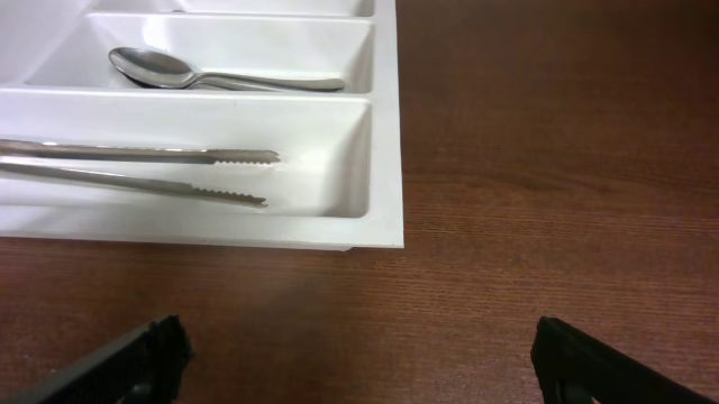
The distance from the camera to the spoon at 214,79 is 31 cm.
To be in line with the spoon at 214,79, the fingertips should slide 12 cm to the left.
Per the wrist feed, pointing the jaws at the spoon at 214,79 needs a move up.
